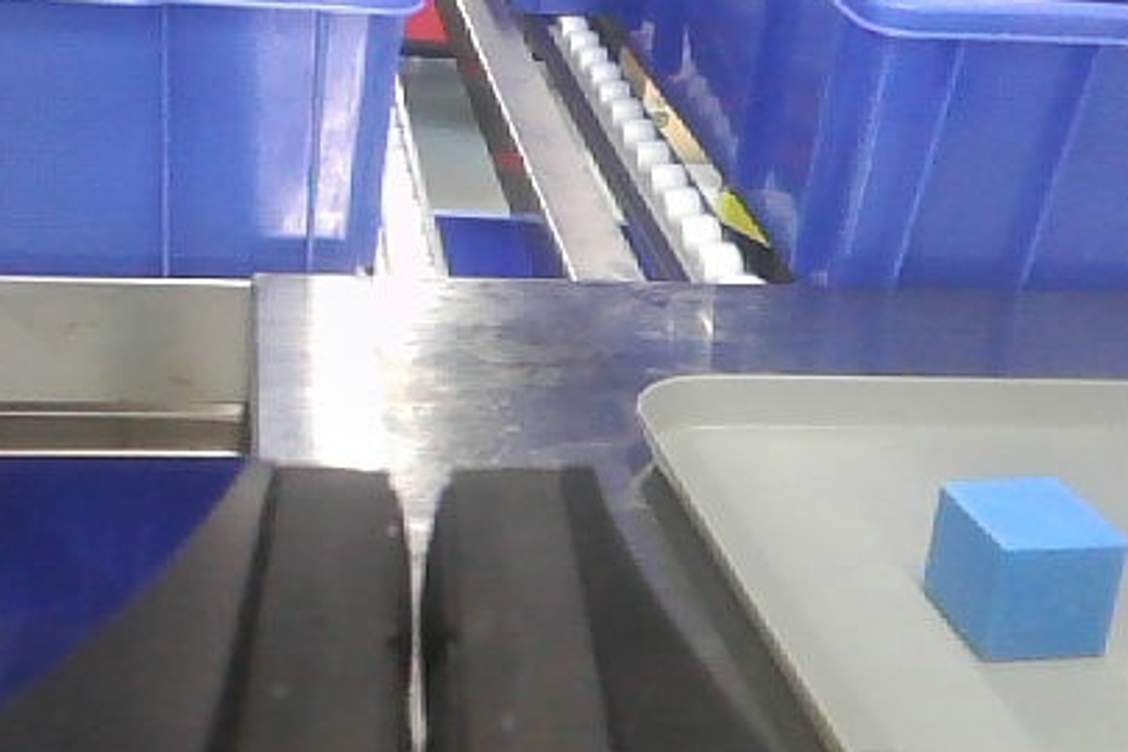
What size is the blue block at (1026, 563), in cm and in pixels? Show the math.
Actual span ~ 5.0 cm
Opposite edges: (1026, 477), (1026, 658)
Span in the image = 658 - 477 = 181 px
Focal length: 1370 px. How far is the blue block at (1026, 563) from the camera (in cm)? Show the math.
Distance from the camera = focal length * actual span / span in the image = 1370 * 5.0 / 181 = 37.8 cm
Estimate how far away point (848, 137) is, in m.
0.644
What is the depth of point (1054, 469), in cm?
47.3
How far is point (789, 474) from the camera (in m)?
0.459
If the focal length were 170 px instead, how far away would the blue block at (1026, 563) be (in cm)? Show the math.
Distance from the camera = focal length * actual span / span in the image = 170 * 5.0 / 181 = 4.7 cm
